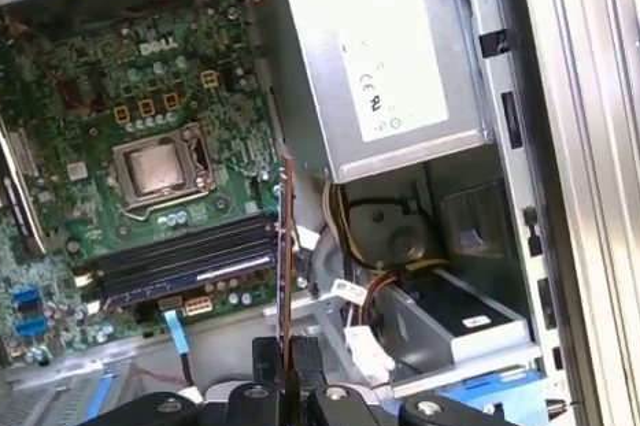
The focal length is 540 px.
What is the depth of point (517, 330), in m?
0.273
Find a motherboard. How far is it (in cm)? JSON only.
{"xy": [106, 169], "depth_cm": 39.6}
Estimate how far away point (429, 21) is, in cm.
25.2
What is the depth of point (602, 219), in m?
0.429
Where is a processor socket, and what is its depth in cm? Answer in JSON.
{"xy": [163, 169], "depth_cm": 39.3}
